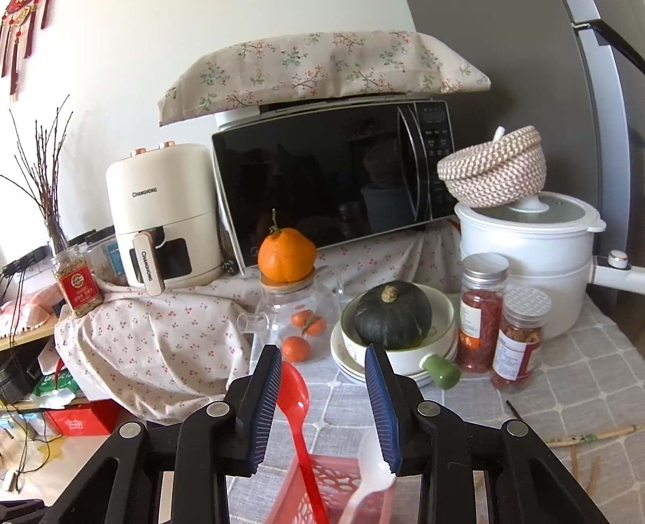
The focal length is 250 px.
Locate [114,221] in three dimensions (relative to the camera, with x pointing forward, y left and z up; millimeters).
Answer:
(504, 441, 104)

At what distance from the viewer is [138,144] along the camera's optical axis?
651 mm

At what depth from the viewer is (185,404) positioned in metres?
0.540

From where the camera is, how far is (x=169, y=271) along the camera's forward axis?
0.527m

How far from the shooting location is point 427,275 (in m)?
0.653

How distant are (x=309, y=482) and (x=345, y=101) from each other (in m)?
0.534

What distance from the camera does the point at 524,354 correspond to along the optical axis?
26.0 cm

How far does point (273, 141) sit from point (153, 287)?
333 mm

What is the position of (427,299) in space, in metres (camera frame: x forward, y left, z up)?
(0.358, -0.132, -0.036)

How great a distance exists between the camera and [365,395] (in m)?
0.346

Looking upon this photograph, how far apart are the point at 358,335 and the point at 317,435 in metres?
0.131

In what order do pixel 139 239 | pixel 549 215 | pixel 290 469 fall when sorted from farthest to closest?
pixel 139 239, pixel 549 215, pixel 290 469

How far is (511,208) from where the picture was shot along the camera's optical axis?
1.187 feet

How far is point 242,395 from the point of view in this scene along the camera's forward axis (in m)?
0.081

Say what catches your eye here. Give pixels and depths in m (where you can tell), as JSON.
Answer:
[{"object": "holder", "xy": [335, 488], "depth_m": 0.183}, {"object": "red spoon", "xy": [296, 407], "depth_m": 0.188}, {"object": "white spoon", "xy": [369, 460]}]

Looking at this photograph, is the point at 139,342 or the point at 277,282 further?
the point at 139,342

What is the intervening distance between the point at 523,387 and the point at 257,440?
358 mm

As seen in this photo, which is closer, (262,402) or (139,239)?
(262,402)
